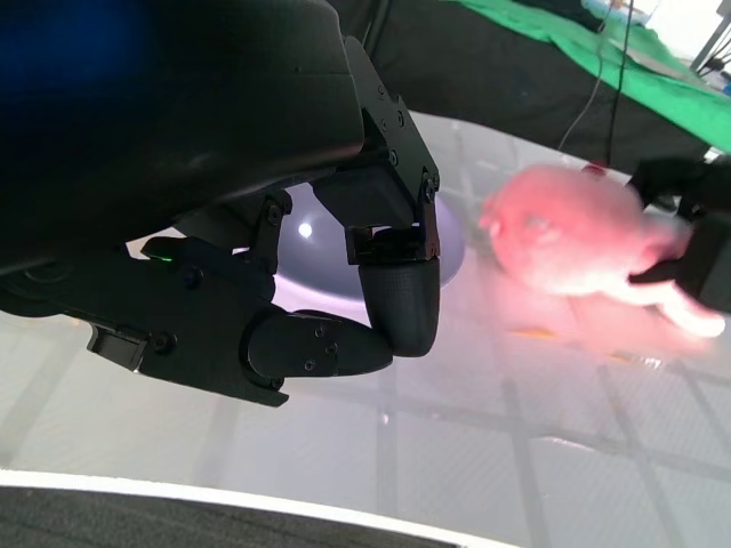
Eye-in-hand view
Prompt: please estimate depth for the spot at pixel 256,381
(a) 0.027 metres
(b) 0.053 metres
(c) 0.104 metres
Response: (c)

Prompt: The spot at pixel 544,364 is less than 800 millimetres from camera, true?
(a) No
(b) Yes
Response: (b)

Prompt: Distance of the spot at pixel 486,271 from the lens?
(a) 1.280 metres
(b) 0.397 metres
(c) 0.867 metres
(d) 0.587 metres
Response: (b)

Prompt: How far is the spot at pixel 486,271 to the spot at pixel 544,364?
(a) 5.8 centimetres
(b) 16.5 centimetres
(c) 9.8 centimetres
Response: (c)

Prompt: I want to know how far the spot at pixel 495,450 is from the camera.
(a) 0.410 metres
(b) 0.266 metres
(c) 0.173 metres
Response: (b)

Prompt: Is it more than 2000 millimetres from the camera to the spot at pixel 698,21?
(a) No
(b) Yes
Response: (a)

